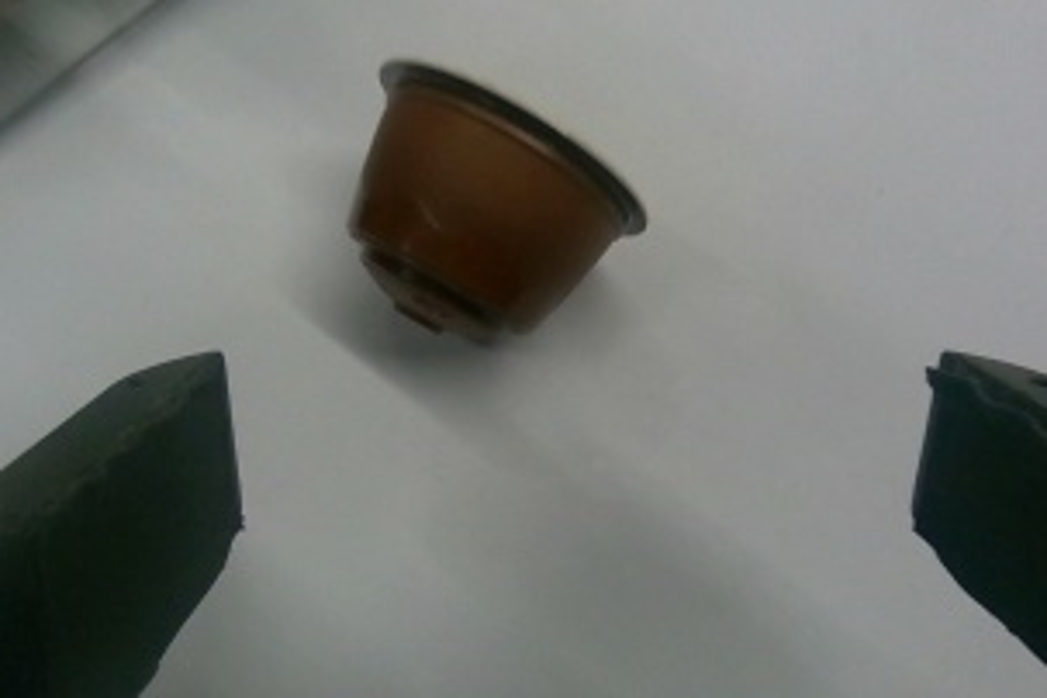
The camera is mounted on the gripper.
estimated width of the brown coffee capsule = 4 centimetres.
